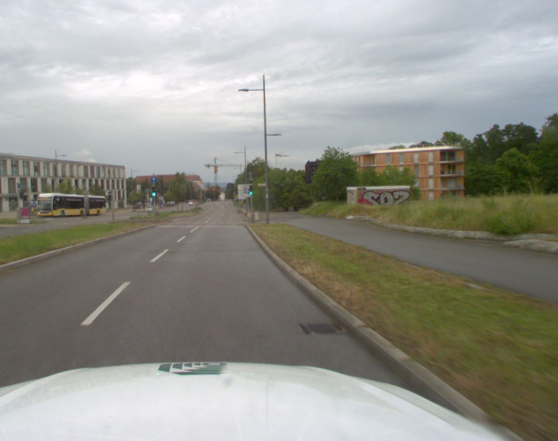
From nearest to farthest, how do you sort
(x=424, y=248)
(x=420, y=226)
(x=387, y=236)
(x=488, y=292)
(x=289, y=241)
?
(x=488, y=292) < (x=424, y=248) < (x=289, y=241) < (x=387, y=236) < (x=420, y=226)

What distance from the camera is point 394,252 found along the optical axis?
11679mm

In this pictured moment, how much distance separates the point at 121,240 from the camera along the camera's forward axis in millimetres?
16624

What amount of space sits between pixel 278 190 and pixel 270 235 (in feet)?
167

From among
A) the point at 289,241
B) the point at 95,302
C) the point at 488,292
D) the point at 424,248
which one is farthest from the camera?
the point at 289,241

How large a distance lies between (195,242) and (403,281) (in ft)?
32.7

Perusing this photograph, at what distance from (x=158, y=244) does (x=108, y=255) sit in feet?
10.7

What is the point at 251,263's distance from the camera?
10.7 m

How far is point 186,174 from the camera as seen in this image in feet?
240

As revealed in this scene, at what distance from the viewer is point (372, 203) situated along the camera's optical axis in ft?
133

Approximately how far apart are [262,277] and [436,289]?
126 inches

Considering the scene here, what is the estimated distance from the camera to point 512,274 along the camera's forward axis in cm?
826

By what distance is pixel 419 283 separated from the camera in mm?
7586

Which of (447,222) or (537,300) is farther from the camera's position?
(447,222)

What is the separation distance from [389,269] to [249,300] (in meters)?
3.36

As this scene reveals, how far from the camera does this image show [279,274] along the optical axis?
9.27 meters

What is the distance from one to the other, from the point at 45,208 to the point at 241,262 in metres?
51.1

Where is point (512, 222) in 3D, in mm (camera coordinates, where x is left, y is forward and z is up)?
(-6853, 14721, -22)

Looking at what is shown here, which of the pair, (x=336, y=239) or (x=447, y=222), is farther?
(x=447, y=222)

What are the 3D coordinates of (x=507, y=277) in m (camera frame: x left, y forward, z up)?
(-3.61, 7.93, -0.91)

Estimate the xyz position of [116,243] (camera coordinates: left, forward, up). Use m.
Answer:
(6.38, 15.44, -0.89)

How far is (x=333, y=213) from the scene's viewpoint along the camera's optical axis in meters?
40.0

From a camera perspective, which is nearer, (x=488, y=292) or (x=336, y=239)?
(x=488, y=292)
